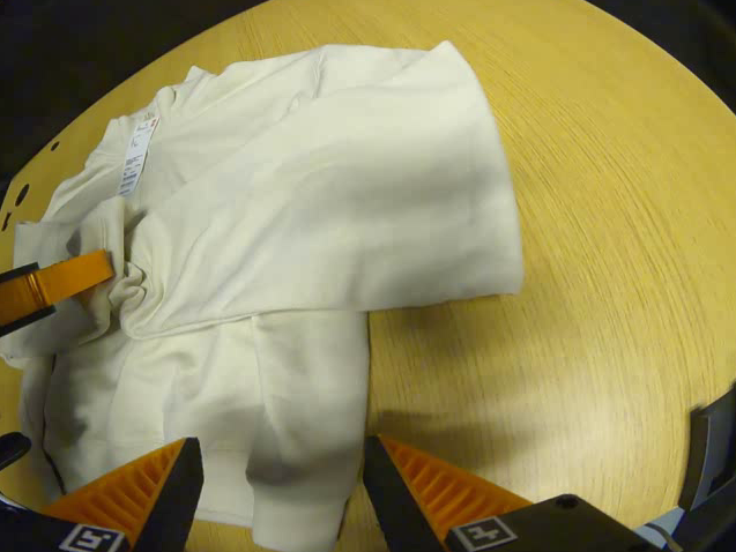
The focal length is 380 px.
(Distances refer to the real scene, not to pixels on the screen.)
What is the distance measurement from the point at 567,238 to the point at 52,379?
1.492 ft

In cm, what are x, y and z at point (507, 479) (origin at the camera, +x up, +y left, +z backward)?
(-11.6, -8.1, -15.7)

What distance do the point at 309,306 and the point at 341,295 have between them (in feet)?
0.06

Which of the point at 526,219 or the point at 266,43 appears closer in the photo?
the point at 526,219

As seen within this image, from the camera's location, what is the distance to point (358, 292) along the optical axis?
0.642ft

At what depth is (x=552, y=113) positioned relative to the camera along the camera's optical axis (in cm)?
22.2

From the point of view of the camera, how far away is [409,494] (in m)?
0.10

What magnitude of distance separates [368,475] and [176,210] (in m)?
0.27

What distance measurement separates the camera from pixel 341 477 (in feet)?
0.54

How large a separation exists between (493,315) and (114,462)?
302mm

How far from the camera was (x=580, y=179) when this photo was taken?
0.663 feet

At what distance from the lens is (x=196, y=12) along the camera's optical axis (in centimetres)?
39.6

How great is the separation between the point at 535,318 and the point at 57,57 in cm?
76.0

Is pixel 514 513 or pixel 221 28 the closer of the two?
pixel 514 513

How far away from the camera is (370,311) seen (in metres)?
0.21

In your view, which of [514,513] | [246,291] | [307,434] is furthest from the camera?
[246,291]

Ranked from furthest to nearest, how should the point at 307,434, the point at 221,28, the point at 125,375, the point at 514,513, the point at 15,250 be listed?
the point at 221,28 > the point at 15,250 > the point at 125,375 > the point at 307,434 > the point at 514,513

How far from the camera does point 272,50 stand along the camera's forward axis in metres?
0.35

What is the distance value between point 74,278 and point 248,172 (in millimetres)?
161

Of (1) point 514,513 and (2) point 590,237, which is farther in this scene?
(2) point 590,237

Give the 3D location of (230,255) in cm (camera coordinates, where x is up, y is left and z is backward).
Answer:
(1.6, 9.1, -23.3)

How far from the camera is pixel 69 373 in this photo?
0.831 feet

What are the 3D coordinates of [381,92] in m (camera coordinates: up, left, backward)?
(0.152, -0.018, -0.245)
